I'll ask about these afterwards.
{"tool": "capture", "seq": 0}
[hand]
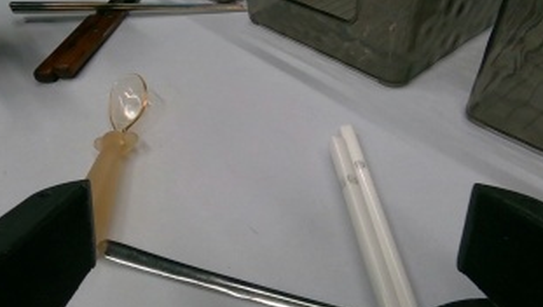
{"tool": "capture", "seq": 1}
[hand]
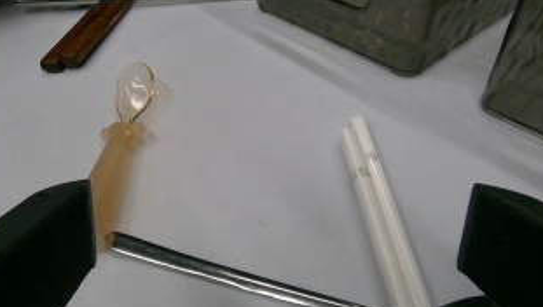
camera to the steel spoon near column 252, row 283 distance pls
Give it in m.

0.151

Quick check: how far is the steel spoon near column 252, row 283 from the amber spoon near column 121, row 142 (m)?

0.109

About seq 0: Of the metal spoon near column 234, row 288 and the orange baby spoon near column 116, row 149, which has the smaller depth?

metal spoon

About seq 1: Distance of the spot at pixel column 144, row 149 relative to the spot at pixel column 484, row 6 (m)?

0.218

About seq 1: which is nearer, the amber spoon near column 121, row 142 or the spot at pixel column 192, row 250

spot at pixel column 192, row 250

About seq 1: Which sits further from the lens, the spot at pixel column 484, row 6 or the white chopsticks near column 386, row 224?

spot at pixel column 484, row 6

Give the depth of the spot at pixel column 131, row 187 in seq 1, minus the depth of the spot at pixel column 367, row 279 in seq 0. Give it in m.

0.040

